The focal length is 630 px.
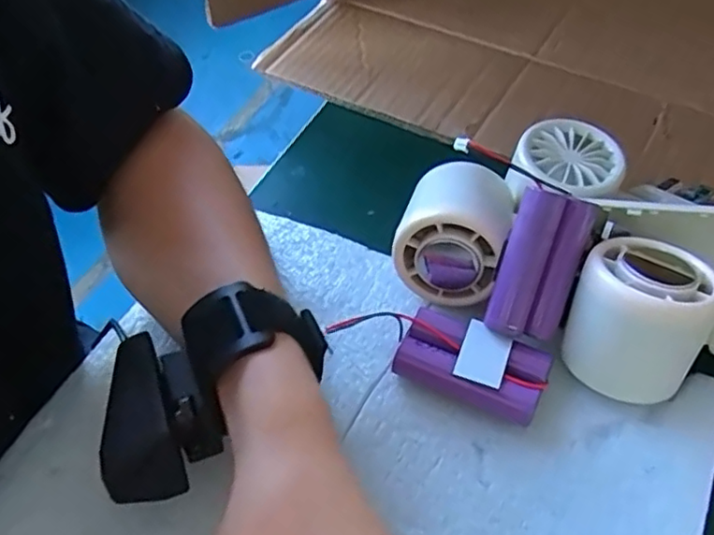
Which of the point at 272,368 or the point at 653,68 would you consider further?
the point at 653,68

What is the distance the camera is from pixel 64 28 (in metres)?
0.247

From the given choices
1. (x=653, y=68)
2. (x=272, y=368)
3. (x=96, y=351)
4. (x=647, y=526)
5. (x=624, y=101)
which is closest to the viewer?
(x=272, y=368)

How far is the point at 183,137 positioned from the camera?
1.078ft

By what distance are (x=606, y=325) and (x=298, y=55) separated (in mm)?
305

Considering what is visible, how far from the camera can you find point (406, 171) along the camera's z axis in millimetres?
403

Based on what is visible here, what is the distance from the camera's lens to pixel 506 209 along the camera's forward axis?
314 mm

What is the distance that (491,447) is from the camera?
0.276m

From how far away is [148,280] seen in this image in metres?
0.301

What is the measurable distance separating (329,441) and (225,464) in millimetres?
67

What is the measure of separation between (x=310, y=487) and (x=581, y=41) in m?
0.558

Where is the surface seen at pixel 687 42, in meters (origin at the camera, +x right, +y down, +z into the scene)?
(0.288, -0.196, 0.545)

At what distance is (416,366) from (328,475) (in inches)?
3.59

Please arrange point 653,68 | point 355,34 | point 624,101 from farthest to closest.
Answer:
point 653,68
point 355,34
point 624,101

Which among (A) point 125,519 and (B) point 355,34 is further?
(B) point 355,34

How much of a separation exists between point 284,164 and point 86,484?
217 millimetres

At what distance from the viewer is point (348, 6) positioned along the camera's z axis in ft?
1.599

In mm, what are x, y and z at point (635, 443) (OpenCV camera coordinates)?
(121, 76, 271)

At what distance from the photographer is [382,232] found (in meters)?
0.355

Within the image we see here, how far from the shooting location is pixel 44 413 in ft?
0.969

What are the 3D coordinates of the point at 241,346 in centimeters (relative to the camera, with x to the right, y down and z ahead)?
(-4.3, 3.0, 23.5)

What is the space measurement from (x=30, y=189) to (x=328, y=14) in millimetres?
300
